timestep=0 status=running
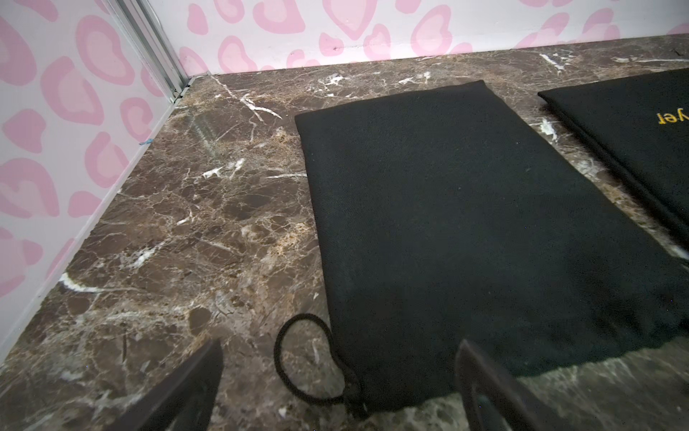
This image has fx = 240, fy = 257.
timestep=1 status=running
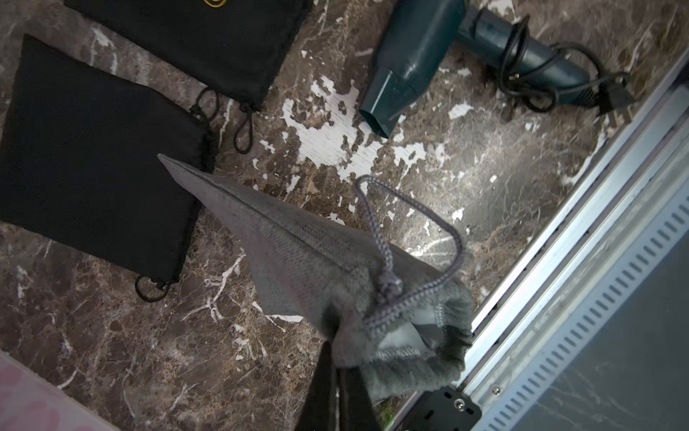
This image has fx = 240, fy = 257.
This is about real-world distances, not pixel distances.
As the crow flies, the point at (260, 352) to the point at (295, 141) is 26.0cm.
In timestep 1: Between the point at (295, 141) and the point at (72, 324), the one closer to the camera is the point at (295, 141).
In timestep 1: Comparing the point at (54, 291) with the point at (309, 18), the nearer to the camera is the point at (309, 18).
